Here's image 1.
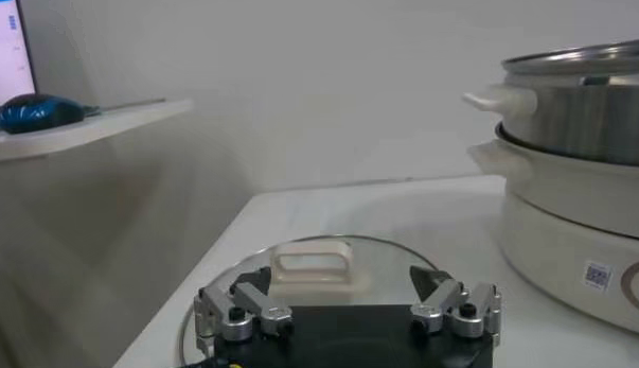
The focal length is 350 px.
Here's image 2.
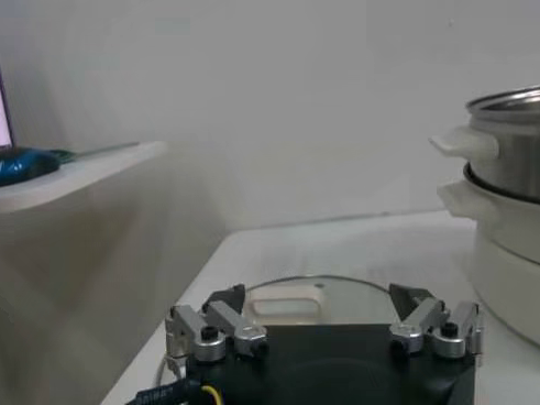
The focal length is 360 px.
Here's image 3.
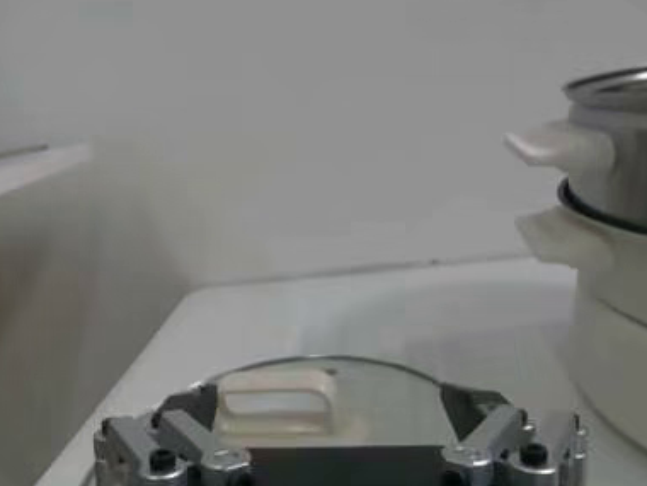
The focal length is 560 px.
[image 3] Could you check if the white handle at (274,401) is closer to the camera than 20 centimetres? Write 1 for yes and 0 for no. 0
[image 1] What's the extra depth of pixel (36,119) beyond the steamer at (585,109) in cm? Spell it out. Twelve centimetres.
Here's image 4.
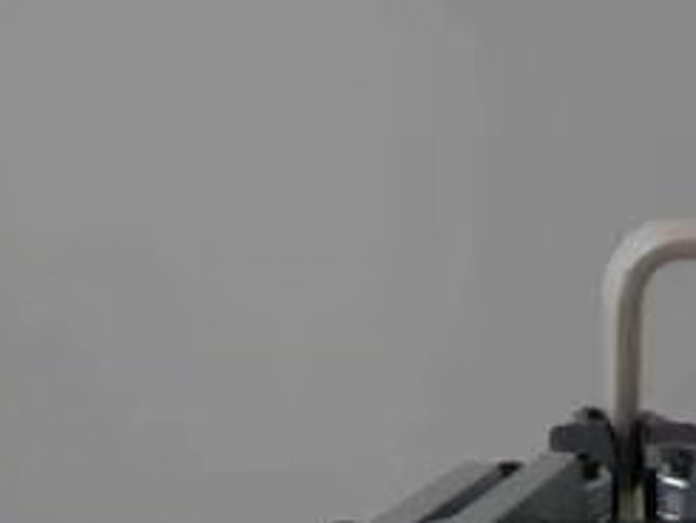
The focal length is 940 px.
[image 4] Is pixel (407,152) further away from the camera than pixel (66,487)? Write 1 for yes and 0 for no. 0
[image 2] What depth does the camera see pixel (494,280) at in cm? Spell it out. Thirty-four centimetres.
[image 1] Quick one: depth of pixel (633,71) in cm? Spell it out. Twenty-three centimetres.
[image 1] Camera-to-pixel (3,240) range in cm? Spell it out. Eighty-four centimetres.
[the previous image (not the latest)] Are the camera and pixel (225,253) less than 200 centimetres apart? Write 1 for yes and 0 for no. 1
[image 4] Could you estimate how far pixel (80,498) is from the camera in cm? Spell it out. Sixty-seven centimetres.
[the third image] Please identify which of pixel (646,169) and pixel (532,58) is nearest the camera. Pixel (646,169).
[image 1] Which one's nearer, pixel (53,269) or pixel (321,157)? Pixel (321,157).
